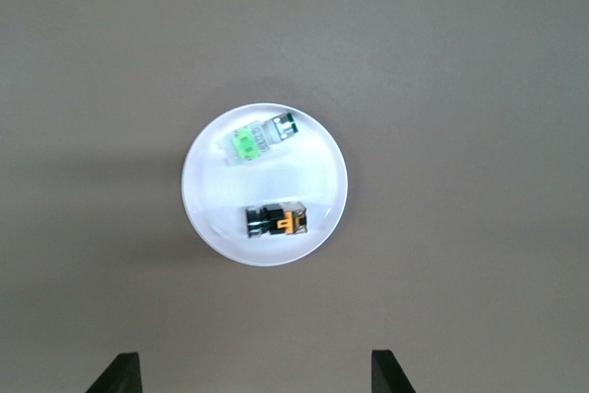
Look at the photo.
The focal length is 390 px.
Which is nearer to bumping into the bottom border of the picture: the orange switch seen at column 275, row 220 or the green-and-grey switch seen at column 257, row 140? the orange switch
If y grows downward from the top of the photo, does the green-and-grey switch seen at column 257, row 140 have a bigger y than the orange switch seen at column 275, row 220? no
